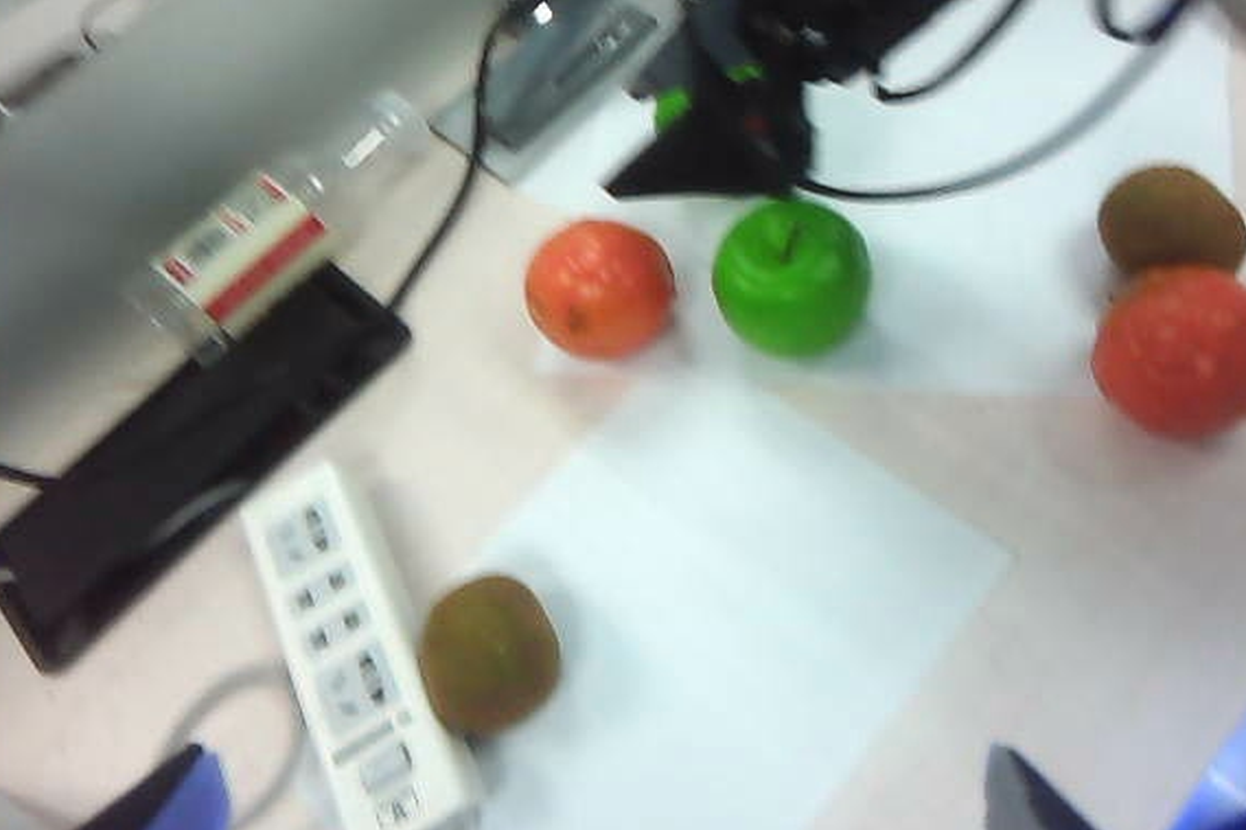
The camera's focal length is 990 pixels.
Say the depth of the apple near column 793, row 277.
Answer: Approximately 47.4cm.
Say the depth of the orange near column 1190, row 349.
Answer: Approximately 41.4cm.
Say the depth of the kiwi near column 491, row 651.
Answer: Approximately 43.3cm.
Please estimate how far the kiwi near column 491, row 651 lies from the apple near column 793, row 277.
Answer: Approximately 21.9cm.
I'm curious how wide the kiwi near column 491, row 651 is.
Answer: Approximately 6.1cm.
